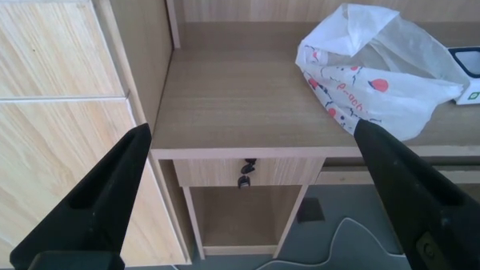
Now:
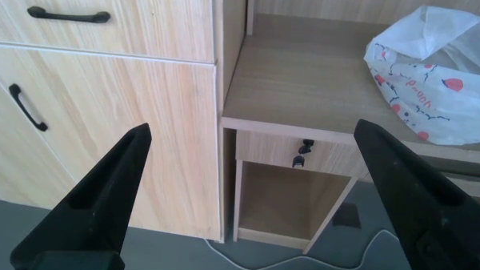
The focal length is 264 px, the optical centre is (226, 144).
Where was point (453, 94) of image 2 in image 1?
[380, 95]
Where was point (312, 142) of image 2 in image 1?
[254, 160]
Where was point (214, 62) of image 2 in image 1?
[124, 95]
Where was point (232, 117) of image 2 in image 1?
[163, 148]
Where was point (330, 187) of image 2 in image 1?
[288, 192]
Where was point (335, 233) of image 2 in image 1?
[301, 230]
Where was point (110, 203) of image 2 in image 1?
on the gripper
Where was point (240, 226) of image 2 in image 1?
[204, 245]
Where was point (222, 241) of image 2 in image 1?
[188, 263]
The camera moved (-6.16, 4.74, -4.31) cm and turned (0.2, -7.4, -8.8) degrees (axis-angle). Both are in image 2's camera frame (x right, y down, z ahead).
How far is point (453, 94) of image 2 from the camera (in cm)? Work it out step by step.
Match in image 1: (380, 95)
Lens distortion: small
With the camera's turn undone = (380, 95) rotated by (-0.2, 7.4, 8.8) degrees = (436, 121)
Disparity in y = 121 − 94 = 27 px
Pixels from centre = 121 − 144 = -23 px
Depth = (focal length × move down − pixels from centre × move ahead) / disparity = (264 × 4.74 − (-23) × (-4.31)) / 27 = (1251.36 − 99.13) / 27 = 1152.23 / 27 = 42.7 cm
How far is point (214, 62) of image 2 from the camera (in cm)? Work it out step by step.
Match in image 1: (124, 95)
Lens distortion: small
With the camera's turn undone = (124, 95) rotated by (-0.2, 7.4, 8.8) degrees = (170, 86)
Disparity in x = 170 − 214 = -44 px
Pixels from centre = 170 − 226 = -56 px
Depth = (focal length × move right − pixels from centre × move ahead) / disparity = (264 × (-6.16) − (-56) × (-4.31)) / (-44) = (-1626.24 − 241.36) / (-44) = -1867.6 / (-44) = 42.4 cm
